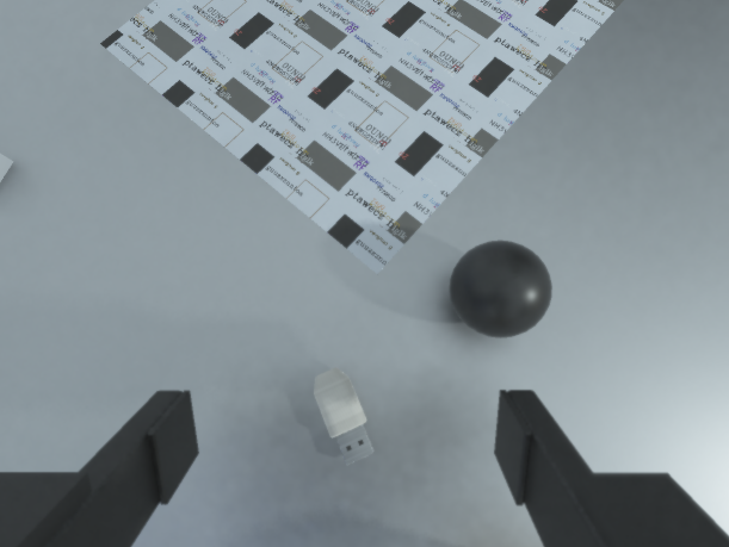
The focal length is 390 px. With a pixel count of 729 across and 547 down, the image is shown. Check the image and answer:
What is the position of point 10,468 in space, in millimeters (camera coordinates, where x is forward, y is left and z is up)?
(167, 150, -83)

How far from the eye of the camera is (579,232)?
18.7 cm

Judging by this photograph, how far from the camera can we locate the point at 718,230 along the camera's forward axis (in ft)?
0.61

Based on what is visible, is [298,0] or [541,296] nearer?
[541,296]

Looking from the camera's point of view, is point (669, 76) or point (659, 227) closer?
point (659, 227)

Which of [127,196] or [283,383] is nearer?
[283,383]

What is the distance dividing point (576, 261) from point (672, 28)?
15.3cm

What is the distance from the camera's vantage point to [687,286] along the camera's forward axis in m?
0.18

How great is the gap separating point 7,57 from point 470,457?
0.33 m

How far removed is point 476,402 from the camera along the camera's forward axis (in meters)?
0.17

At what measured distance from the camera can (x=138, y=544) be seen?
0.16m

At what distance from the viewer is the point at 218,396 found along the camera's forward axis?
6.77 inches

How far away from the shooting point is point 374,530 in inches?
6.13

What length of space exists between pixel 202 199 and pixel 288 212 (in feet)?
0.15

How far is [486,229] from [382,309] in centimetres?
6.4

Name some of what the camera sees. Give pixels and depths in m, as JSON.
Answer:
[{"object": "plug", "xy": [343, 414], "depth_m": 0.158}, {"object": "ball", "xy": [500, 288], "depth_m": 0.141}]

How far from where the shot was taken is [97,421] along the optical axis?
0.17 m

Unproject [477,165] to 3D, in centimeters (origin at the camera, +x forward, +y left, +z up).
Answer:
(19.9, -5.7, 5.5)
